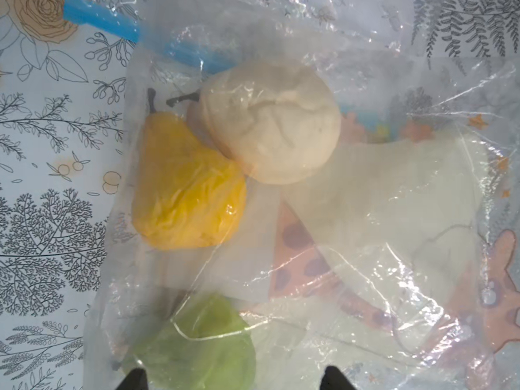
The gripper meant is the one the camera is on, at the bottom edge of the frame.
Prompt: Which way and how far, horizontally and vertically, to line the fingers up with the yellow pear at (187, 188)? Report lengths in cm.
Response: left 2.4 / up 2.4

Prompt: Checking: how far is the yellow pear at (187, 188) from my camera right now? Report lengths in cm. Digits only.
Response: 16.7

